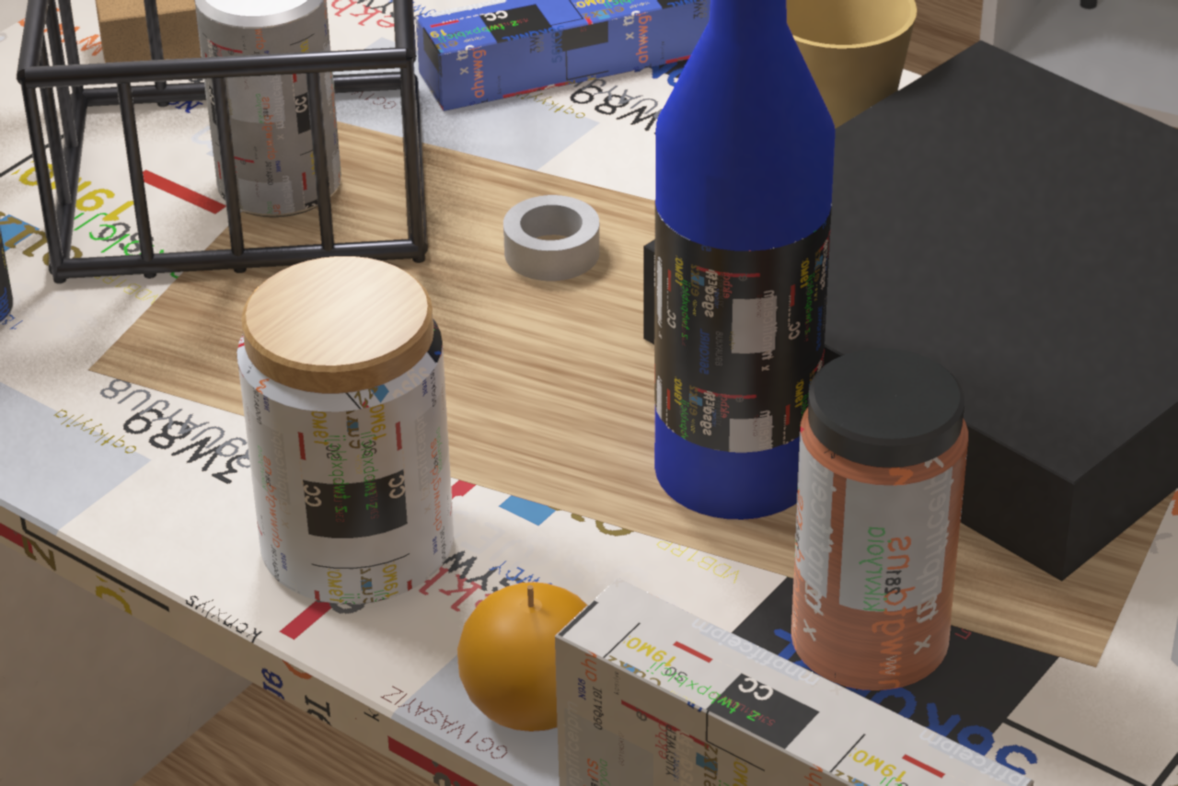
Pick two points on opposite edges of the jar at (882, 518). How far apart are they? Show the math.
Real size: about 6.5 cm
Opposite edges: (797, 514), (959, 523)
Apparent size = sqrt((959 - 797)^2 + (523 - 514)^2) = 162 px
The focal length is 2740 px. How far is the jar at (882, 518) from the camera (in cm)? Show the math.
Depth = focal length * real size / apparent size = 2740 * 6.5 / 162 = 109.9 cm
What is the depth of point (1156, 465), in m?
1.23
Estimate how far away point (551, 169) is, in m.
1.47
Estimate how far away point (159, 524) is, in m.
1.25
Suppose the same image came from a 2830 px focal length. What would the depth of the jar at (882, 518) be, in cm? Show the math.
Depth = focal length * real size / apparent size = 2830 * 6.5 / 162 = 113.5 cm
